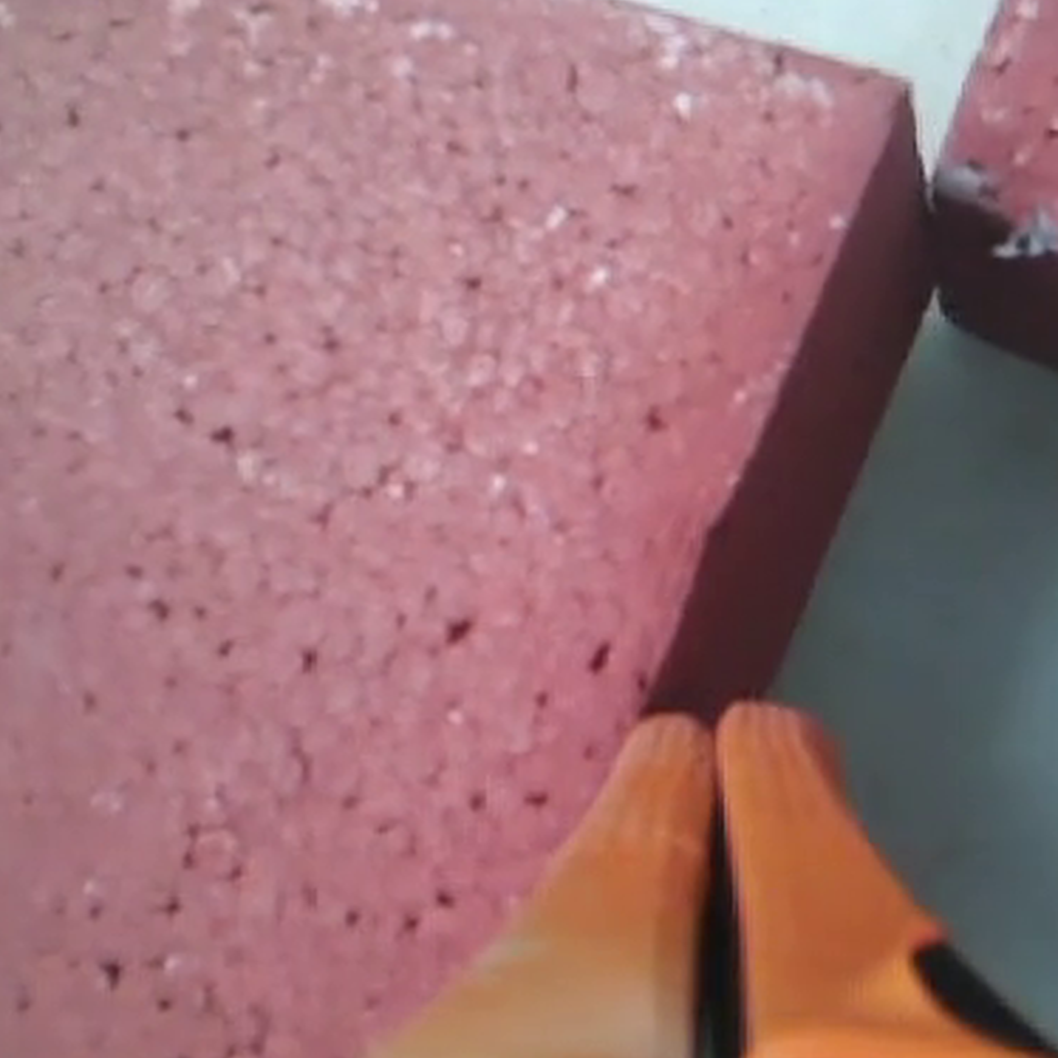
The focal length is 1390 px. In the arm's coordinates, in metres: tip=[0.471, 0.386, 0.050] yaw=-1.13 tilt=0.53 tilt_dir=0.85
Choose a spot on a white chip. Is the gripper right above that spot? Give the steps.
White chip: pixel (1036, 236)
Where the gripper would land: (825, 752)
Error right in the picture: about 0.027 m
Error up in the picture: about 0.056 m
Picture right, in the arm's axes = (cos(yaw), sin(yaw)) = (cos(-1.13), sin(-1.13)) = (0.427, -0.904)
Picture up, in the arm's axes = (-sin(yaw), cos(yaw)) = (0.904, 0.427)
Move = error right * picture right + error up * picture up = 0.027 * (0.427, -0.904) + 0.056 * (0.904, 0.427) = (0.062, 0.000) m
Goal = tip + move = (0.471, 0.386) + (0.062, 0.000) = (0.533, 0.386) m
Distance to move = sqrt(0.062^2 + 0.000^2) = 0.062 m
Lined up (within 0.02 m)? 0.062 >= 0.02, so no
